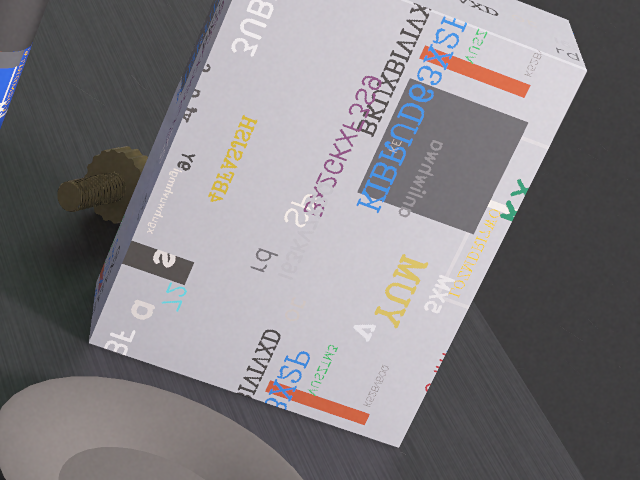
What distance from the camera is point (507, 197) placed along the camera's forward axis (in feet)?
3.263

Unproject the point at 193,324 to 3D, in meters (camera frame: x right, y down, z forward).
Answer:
(-0.058, 0.039, 1.018)

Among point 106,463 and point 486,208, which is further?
point 486,208

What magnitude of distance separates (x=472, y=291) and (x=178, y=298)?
0.135 meters

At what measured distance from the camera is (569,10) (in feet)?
16.573

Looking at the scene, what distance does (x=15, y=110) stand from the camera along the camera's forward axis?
3.970 ft

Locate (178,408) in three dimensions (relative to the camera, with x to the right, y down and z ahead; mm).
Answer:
(-62, 74, 972)

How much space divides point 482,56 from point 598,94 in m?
3.685

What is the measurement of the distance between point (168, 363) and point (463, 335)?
0.219m

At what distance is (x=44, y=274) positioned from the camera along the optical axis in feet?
3.486

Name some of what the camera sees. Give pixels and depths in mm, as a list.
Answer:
- box [333, 197]: 992 mm

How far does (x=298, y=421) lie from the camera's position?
1.037 meters

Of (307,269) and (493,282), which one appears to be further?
(493,282)

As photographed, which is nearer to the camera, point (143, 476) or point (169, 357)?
point (143, 476)

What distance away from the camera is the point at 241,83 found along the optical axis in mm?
966

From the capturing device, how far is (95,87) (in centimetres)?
128.0

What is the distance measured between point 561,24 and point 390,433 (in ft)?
0.683

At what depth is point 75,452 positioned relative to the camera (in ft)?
3.051
